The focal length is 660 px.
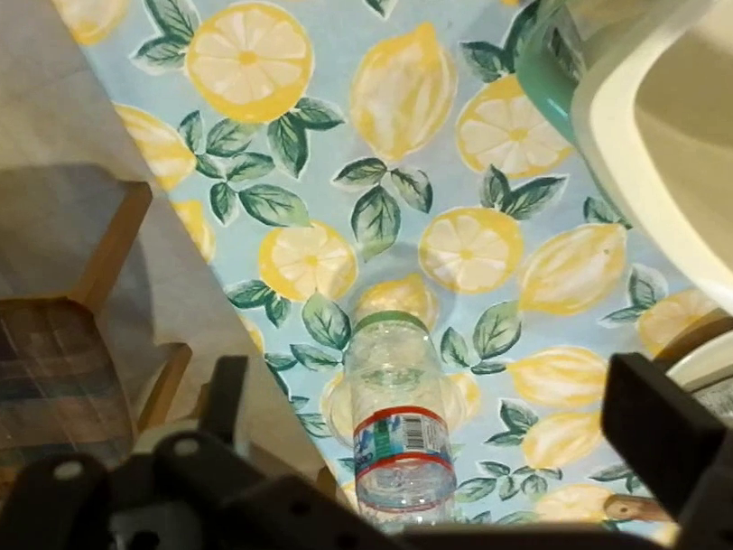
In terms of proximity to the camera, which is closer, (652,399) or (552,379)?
(652,399)

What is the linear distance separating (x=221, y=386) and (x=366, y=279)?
1.299 feet

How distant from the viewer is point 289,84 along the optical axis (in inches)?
17.42

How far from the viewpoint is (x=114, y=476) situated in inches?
4.32

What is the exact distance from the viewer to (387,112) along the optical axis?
457mm

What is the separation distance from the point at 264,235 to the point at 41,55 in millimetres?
944

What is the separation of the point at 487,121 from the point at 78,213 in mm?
1156

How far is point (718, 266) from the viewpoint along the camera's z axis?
11.34 inches

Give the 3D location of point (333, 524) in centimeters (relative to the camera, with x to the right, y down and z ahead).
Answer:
(-0.4, 3.3, 8.7)

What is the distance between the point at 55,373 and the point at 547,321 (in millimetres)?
740

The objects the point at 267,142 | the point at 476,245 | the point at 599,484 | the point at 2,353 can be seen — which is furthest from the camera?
the point at 2,353

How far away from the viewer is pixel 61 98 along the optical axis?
4.073 feet

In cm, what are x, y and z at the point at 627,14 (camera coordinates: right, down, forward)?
(12.7, -12.8, 34.3)

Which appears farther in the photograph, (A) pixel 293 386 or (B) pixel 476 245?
(A) pixel 293 386

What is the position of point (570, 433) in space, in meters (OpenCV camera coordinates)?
(0.186, 0.146, 0.625)

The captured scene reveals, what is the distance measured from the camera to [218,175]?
47.7cm

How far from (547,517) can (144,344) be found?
3.826 feet

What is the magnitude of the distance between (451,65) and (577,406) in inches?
12.99

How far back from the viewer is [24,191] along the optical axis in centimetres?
134.6

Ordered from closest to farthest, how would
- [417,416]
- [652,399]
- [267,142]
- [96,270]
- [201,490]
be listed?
[201,490], [652,399], [417,416], [267,142], [96,270]

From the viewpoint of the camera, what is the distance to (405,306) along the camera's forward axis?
1.790ft

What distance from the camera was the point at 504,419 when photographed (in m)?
0.616

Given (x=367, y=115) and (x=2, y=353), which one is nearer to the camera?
(x=367, y=115)
